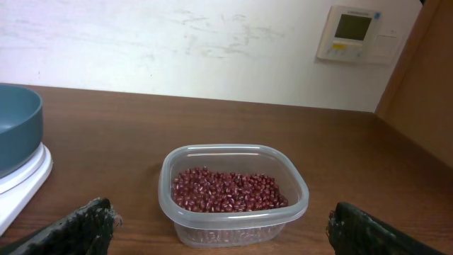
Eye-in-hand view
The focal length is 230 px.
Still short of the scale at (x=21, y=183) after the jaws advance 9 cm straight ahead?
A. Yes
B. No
A. Yes
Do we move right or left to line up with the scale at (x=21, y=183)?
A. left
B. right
A. left
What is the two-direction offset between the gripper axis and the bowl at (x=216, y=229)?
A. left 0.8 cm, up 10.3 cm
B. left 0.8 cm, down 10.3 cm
B. left 0.8 cm, down 10.3 cm
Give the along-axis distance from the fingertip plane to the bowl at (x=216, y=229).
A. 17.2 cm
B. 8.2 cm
B. 8.2 cm
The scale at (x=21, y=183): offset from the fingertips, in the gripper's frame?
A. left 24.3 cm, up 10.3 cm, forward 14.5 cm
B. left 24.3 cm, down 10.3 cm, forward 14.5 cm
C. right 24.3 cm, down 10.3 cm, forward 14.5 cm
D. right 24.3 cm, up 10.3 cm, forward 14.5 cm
B. left 24.3 cm, down 10.3 cm, forward 14.5 cm
